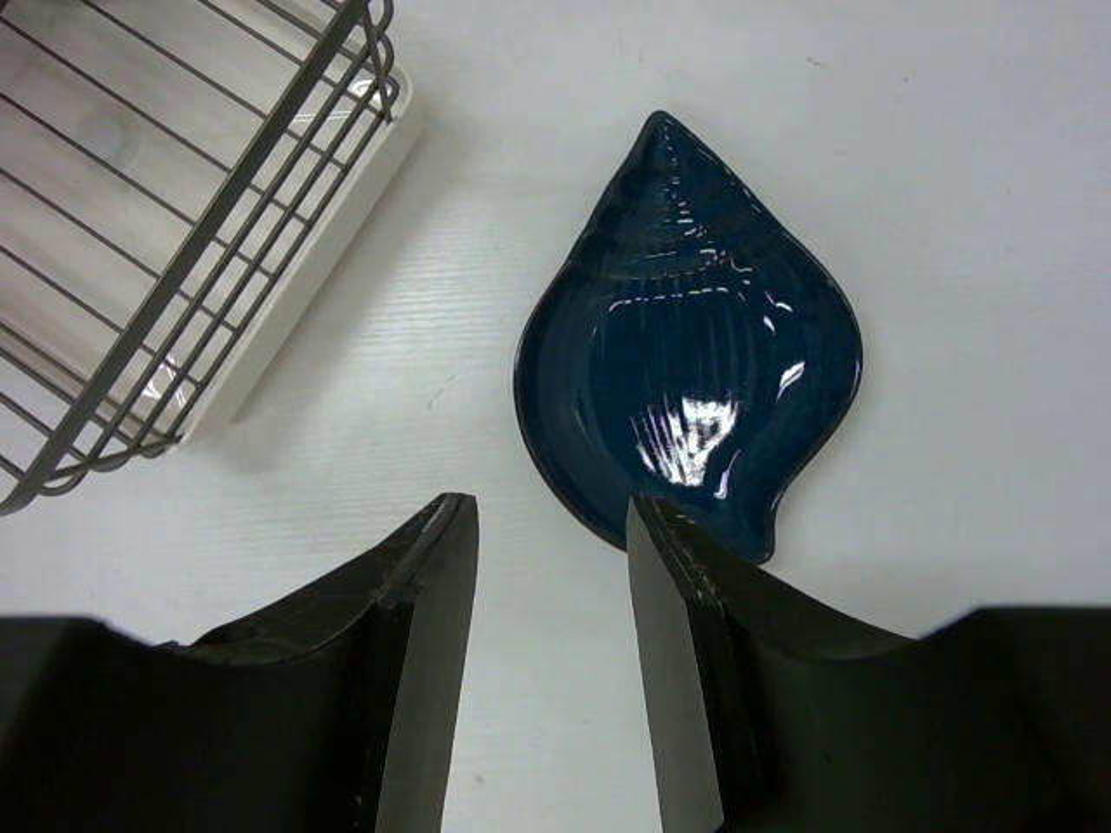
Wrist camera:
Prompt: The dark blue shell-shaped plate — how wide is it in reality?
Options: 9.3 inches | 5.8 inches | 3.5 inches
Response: 5.8 inches

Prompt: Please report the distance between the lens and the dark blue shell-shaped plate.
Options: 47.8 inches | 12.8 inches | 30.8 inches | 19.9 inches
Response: 12.8 inches

